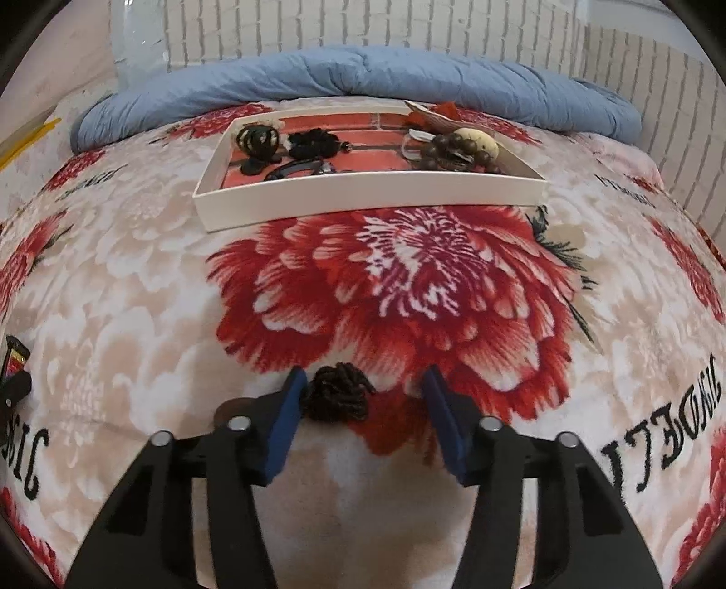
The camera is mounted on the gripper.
<question>Which would the camera see as farther away: the spot at <462, 161> or the spot at <195, 111>?</question>
<answer>spot at <195, 111></answer>
<question>When you look at this picture and think about how far things are from the camera, which would you say is nearer, the spot at <388, 495> or the spot at <455, 276>?</question>
<answer>spot at <388, 495></answer>
<question>How much more depth does the spot at <287, 138> have than the spot at <525, 304>? (Unit: centimetres) Leave out the unit.</question>
<answer>13.0</answer>
